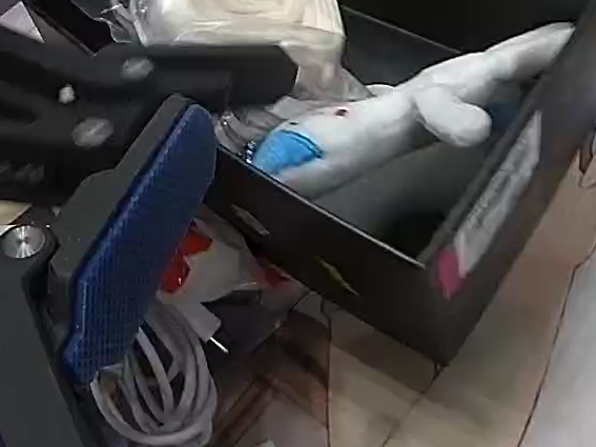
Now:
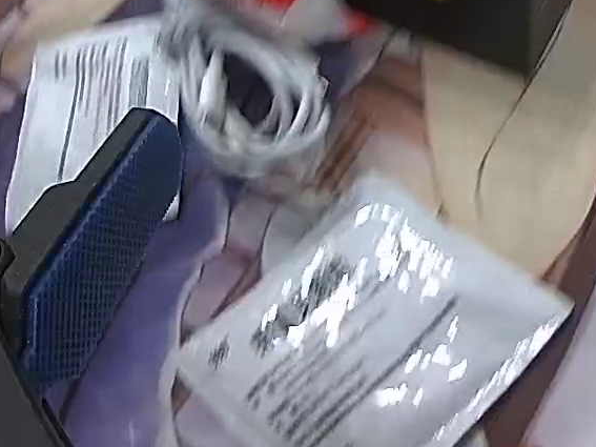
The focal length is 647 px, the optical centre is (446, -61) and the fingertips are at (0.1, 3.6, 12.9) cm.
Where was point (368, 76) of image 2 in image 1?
[274, 336]
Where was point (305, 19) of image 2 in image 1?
[205, 283]
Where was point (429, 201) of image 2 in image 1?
out of view
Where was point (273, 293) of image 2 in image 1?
out of view
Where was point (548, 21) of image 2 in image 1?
[467, 314]
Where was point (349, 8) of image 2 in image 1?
[257, 265]
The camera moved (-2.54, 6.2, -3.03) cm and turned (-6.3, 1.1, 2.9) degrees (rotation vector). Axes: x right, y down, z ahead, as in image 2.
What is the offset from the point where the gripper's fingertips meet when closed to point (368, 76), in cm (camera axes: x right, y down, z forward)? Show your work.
In image 1: (274, 336)
Lens distortion: too large to triangulate
Depth by eye ≈ 21.2 cm
Right of the camera = (x - centre x) * depth / focal length = (368 - 446) * 21.2 / 647 = -2.6 cm
Down from the camera = (y - centre y) * depth / focal length = (76 - (-61)) * 21.2 / 647 = 4.5 cm
From the fingertips = (right, down, depth) - fingertips = (-2.6, 4.5, 21.2) - (0.1, 3.6, 12.9) = (-2.7, 0.9, 8.3) cm
If I closed now, would that point be between the fingertips? no
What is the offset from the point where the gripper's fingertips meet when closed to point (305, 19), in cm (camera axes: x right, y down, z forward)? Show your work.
In image 1: (205, 283)
Lens distortion: too large to triangulate
Depth by eye ≈ 19.8 cm
Right of the camera = (x - centre x) * depth / focal length = (305 - 446) * 19.8 / 647 = -4.3 cm
Down from the camera = (y - centre y) * depth / focal length = (19 - (-61)) * 19.8 / 647 = 2.4 cm
From the fingertips = (right, down, depth) - fingertips = (-4.3, 2.4, 19.8) - (0.1, 3.6, 12.9) = (-4.4, -1.2, 6.9) cm
If I closed now, would that point be between the fingertips? no
